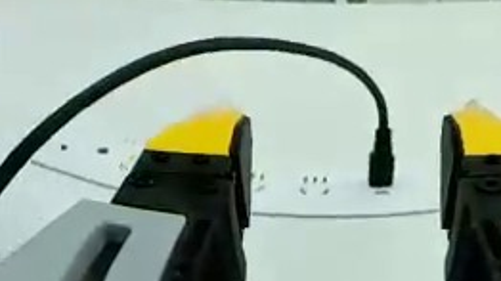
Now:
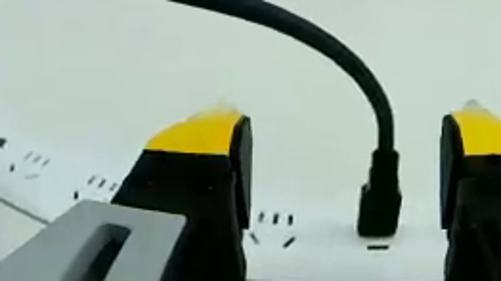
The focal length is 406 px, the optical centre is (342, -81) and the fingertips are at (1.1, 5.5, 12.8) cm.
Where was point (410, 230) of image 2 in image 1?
[407, 183]
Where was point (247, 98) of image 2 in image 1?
[248, 94]
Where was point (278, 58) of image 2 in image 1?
[280, 63]
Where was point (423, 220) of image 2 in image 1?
[419, 176]
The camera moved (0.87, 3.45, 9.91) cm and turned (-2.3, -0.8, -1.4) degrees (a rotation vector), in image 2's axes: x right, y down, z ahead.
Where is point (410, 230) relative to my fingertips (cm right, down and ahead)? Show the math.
In image 1: (407, 183)
Lens distortion: too large to triangulate
Depth ≈ 13.5 cm
Right of the camera ≈ 2.9 cm
Down from the camera ≈ 13.4 cm
From the fingertips = (right, down, depth) − fingertips = (2.9, 13.4, 13.5) − (1.1, 5.5, 12.8) = (1.8, 7.9, 0.7) cm
Would the fingertips close on that exact spot? no
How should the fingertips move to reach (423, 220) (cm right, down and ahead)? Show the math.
In image 1: (419, 176)
Lens distortion: too large to triangulate
Depth ≈ 14.1 cm
Right of the camera ≈ 3.6 cm
Down from the camera ≈ 13.4 cm
From the fingertips = (right, down, depth) − fingertips = (3.6, 13.4, 14.1) − (1.1, 5.5, 12.8) = (2.5, 7.9, 1.3) cm
Would the fingertips close on that exact spot? no
